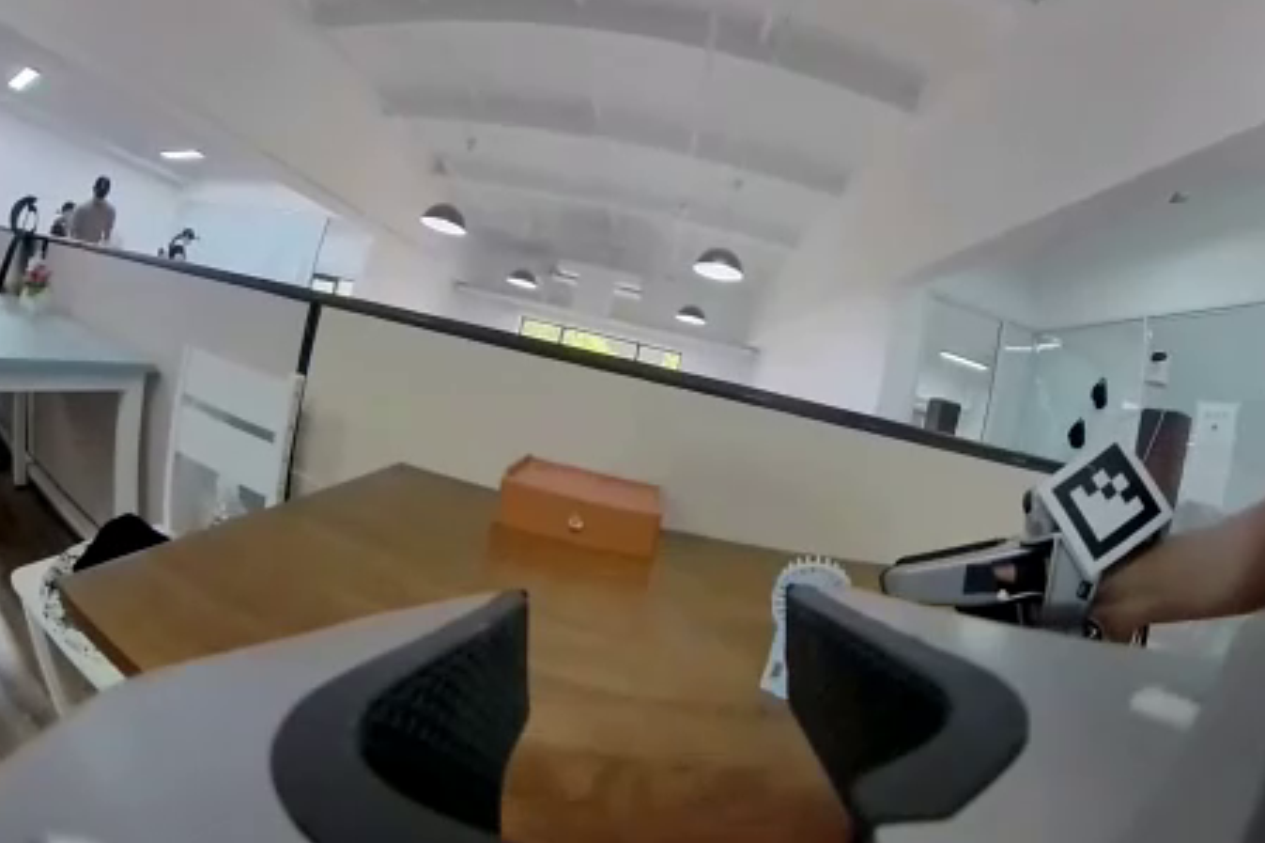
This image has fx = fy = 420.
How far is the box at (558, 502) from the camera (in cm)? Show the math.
Physical size ≈ 23.5 cm
Opposite edges: (503, 489), (659, 527)
Size in pixels = √((659 - 503)² + (527 - 489)²) = 161 px
Depth = focal length · physical size / size in pixels = 420 · 23.5 / 161 = 61.3 cm
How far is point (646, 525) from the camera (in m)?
0.60
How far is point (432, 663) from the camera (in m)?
0.06
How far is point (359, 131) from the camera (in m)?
3.55
